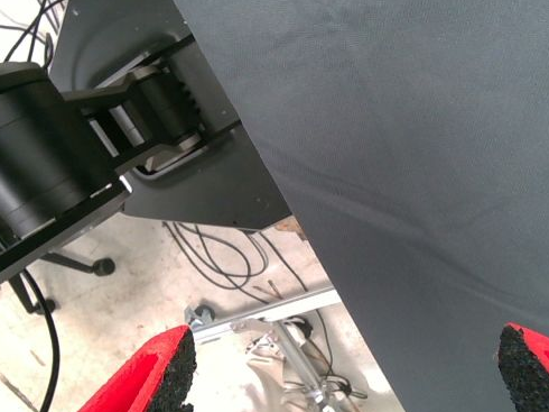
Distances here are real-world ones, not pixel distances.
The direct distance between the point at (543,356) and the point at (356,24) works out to 162 mm.
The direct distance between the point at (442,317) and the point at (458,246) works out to 47 mm.
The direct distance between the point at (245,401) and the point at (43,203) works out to 1040 mm.
